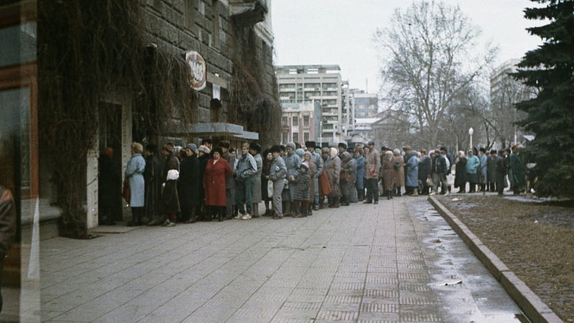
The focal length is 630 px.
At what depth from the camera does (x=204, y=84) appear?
17.9 metres

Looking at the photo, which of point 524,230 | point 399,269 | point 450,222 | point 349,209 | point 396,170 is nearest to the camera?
point 399,269

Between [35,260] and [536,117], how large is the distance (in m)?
12.6

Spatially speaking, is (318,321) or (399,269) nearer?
(318,321)

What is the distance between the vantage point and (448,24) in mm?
51156

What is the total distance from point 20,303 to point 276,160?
967cm

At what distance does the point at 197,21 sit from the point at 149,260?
10.9 m

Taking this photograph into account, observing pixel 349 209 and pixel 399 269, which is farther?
pixel 349 209

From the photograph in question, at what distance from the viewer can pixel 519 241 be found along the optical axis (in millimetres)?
10281

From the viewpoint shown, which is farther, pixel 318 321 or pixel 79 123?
pixel 79 123

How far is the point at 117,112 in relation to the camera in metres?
14.5

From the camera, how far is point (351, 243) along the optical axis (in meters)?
11.1

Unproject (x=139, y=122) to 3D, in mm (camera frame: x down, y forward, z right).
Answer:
(-976, 15523, -3647)

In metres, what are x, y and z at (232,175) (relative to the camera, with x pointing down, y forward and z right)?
(0.34, 15.48, -1.35)

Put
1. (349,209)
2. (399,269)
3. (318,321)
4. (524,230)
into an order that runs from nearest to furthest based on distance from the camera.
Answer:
(318,321), (399,269), (524,230), (349,209)

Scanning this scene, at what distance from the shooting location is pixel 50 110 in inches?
434

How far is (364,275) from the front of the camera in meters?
8.19

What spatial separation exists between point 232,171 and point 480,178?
13.2 m

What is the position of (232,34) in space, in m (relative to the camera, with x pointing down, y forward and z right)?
(-4.59, 22.64, -1.96)

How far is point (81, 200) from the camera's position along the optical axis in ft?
39.7

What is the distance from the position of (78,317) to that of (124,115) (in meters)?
9.21

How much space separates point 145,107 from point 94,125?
3160mm

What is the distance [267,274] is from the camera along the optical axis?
27.2 ft
